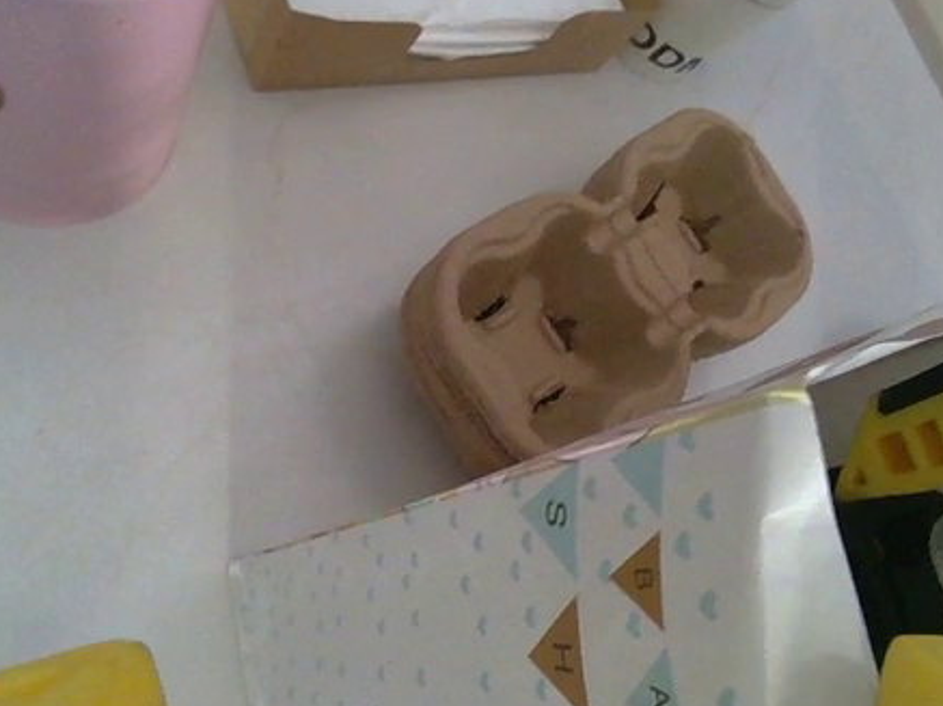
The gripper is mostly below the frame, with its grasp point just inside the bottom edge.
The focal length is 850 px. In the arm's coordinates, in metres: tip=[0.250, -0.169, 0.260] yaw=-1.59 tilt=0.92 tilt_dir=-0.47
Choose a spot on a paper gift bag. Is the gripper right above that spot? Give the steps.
Paper gift bag: at (588, 668)
Going straight down, the gripper lands at: (178, 680)
Error right in the picture ≈ 0.023 m
Error up in the picture ≈ 0.001 m
Picture right, in the arm's axes = (cos(yaw), sin(yaw)) = (cos(-1.59), sin(-1.59)) = (-0.019, -1.000)
Picture up, in the arm's axes = (-sin(yaw), cos(yaw)) = (1.000, -0.019)
Move = error right * picture right + error up * picture up = 0.023 * (-0.019, -1.000) + 0.001 * (1.000, -0.019) = (0.001, -0.023) m
Goal = tip + move = (0.250, -0.169) + (0.001, -0.023) = (0.251, -0.192) m
Distance to move = sqrt(0.001^2 + (-0.023)^2) = 0.023 m
Lined up (within 0.02 m)? 0.023 >= 0.02, so no
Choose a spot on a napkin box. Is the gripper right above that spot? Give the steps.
Napkin box: at (292, 48)
Going straight down, the gripper lands at: (178, 680)
Error right in the picture ≈ 0.009 m
Error up in the picture ≈ 0.246 m
Picture right, in the arm's axes = (cos(yaw), sin(yaw)) = (cos(-1.59), sin(-1.59)) = (-0.019, -1.000)
Picture up, in the arm's axes = (-sin(yaw), cos(yaw)) = (1.000, -0.019)
Move = error right * picture right + error up * picture up = 0.009 * (-0.019, -1.000) + 0.246 * (1.000, -0.019) = (0.246, -0.014) m
Goal = tip + move = (0.250, -0.169) + (0.246, -0.014) = (0.496, -0.183) m
Distance to move = sqrt(0.246^2 + (-0.014)^2) = 0.246 m
Lined up (within 0.02 m)? 0.246 >= 0.02, so no
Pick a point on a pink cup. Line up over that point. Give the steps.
Pink cup: at (33, 55)
Going straight down, the gripper lands at: (178, 680)
Error right in the picture ≈ -0.072 m
Error up in the picture ≈ 0.156 m
Picture right, in the arm's axes = (cos(yaw), sin(yaw)) = (cos(-1.59), sin(-1.59)) = (-0.019, -1.000)
Picture up, in the arm's axes = (-sin(yaw), cos(yaw)) = (1.000, -0.019)
Move = error right * picture right + error up * picture up = -0.072 * (-0.019, -1.000) + 0.156 * (1.000, -0.019) = (0.157, 0.069) m
Goal = tip + move = (0.250, -0.169) + (0.157, 0.069) = (0.407, -0.100) m
Distance to move = sqrt(0.157^2 + 0.069^2) = 0.171 m
Lined up already (within 0.02 m)? 0.171 >= 0.02, so no
